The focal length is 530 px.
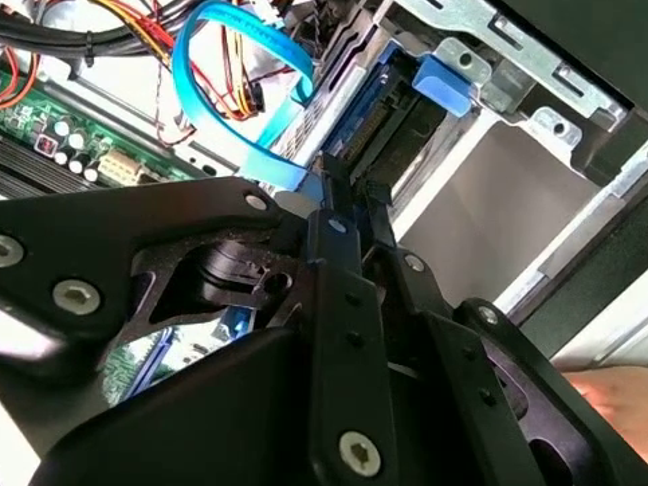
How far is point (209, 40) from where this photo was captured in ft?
0.93

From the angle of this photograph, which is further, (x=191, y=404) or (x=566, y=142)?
(x=566, y=142)

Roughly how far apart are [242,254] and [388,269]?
36 millimetres

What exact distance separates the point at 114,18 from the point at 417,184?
0.665 ft

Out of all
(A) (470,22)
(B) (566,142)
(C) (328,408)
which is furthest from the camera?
(B) (566,142)

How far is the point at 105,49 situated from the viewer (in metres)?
0.24

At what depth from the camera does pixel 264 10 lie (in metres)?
0.13

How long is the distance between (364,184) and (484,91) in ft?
0.15

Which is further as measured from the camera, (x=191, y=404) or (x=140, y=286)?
(x=140, y=286)

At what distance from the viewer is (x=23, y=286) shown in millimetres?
66

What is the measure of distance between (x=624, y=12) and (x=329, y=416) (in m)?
0.13

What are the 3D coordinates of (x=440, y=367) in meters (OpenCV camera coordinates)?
(0.020, 0.021, 0.090)

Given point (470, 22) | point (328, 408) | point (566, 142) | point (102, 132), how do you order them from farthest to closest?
point (102, 132) > point (566, 142) > point (470, 22) > point (328, 408)

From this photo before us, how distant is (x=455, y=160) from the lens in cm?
17.1

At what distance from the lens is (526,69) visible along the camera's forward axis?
0.469ft

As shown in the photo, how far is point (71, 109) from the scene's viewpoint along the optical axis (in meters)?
0.31

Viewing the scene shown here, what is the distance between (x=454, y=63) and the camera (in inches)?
5.99

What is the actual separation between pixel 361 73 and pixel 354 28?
62mm

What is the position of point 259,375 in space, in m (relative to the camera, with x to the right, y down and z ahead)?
(-0.010, 0.020, 0.079)

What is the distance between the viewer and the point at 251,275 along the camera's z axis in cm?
11.3

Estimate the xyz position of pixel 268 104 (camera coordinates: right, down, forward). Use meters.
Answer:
(-0.032, -0.080, 0.303)

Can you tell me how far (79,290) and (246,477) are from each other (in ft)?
0.11

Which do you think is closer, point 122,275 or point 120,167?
point 122,275
